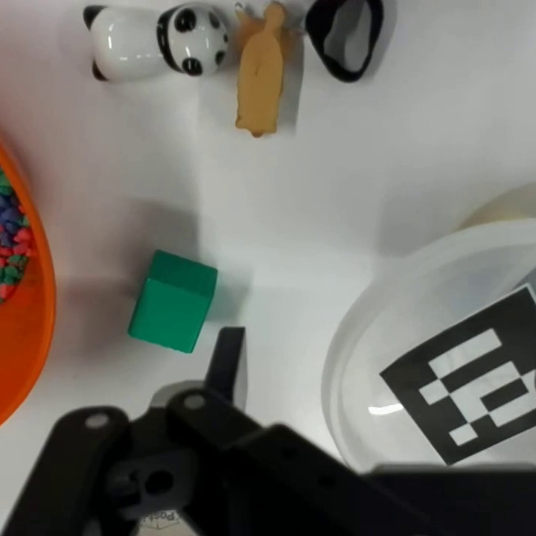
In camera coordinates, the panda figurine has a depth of 199 millimeters.
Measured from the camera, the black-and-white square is 197 millimeters away.
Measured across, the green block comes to 28 millimeters.
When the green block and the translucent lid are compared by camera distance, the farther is the green block.
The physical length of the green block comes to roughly 40 millimeters.
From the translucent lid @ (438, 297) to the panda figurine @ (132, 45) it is 142 millimeters.
